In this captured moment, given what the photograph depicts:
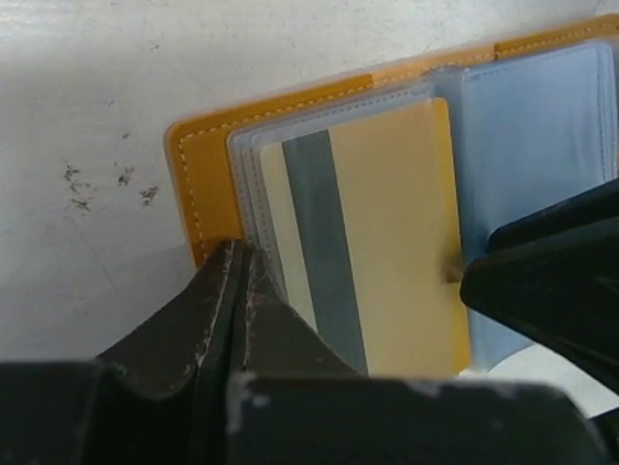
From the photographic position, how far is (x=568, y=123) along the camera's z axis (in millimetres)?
185

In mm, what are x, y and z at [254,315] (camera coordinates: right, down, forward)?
(-9, 13, 98)

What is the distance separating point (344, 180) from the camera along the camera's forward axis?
0.502 feet

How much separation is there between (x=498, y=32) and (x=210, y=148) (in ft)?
0.33

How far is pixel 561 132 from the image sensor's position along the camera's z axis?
0.18m

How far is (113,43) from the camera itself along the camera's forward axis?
0.13 meters

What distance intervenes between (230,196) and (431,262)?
0.06 meters

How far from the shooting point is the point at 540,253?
14.7 centimetres

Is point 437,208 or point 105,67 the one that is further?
point 437,208

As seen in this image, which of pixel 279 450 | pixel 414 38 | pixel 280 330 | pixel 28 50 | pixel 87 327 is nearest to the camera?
pixel 279 450

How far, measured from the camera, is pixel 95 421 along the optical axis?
0.123 ft

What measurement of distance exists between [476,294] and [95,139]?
0.10m

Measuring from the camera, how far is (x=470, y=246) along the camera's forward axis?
7.02 inches

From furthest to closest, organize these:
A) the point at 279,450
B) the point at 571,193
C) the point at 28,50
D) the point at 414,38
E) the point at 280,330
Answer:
1. the point at 571,193
2. the point at 414,38
3. the point at 28,50
4. the point at 280,330
5. the point at 279,450

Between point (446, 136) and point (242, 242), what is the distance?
63mm

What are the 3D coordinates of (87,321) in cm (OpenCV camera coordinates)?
(-5.3, 2.1, 14.1)

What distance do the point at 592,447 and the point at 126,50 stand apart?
122 mm

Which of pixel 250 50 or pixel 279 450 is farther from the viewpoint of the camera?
pixel 250 50

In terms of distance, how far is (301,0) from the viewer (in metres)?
0.15

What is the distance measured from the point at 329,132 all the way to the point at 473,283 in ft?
0.18

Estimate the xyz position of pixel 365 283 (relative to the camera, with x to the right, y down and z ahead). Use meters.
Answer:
(0.015, 0.014, 0.165)

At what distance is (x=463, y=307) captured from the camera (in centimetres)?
18.3

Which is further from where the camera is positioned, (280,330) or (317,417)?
(280,330)
